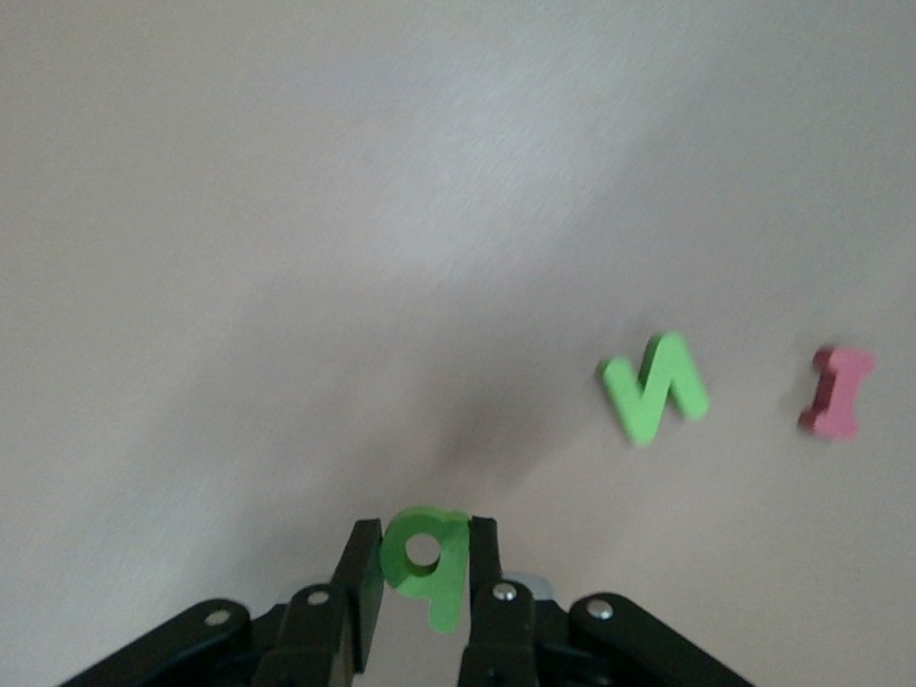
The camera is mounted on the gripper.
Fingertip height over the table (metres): 0.04
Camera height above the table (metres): 0.19
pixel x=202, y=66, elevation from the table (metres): 0.00
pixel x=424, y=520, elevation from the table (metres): 0.05
